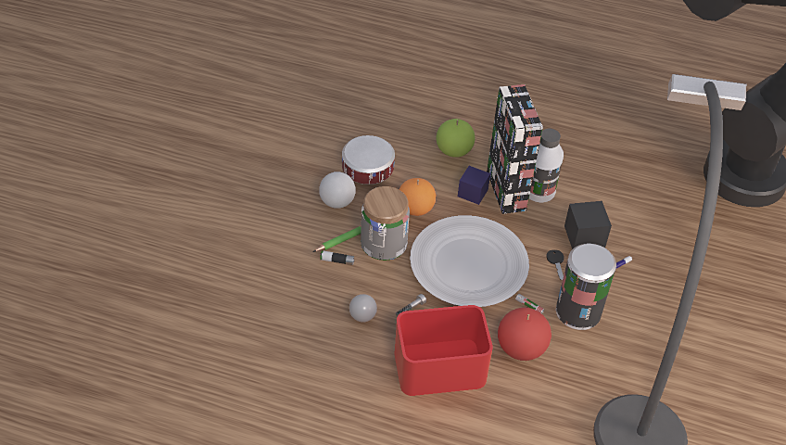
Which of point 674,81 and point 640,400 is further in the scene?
point 640,400

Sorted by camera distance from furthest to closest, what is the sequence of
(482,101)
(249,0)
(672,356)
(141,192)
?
1. (249,0)
2. (482,101)
3. (141,192)
4. (672,356)

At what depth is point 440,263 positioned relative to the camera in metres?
1.615

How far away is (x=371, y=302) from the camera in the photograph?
1.521 meters

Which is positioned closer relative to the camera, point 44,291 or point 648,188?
point 44,291

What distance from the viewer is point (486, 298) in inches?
61.54

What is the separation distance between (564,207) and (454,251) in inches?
8.09

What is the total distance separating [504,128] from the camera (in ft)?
5.303

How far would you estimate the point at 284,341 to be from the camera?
59.62 inches

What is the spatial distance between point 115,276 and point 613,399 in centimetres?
73.5

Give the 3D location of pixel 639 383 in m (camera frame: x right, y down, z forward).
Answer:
(0.341, 0.223, 1.490)

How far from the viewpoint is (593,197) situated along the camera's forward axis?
1724 millimetres

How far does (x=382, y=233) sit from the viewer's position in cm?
156.7

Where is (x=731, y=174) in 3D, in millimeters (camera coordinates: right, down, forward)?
(543, -76, 1721)

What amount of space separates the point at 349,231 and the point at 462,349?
0.265 meters

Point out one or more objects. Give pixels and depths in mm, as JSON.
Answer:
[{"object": "can", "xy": [368, 159], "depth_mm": 1712}, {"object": "battery", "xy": [336, 258], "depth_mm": 1604}]

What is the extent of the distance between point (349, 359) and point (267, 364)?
0.375ft

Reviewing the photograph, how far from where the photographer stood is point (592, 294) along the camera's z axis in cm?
148.0
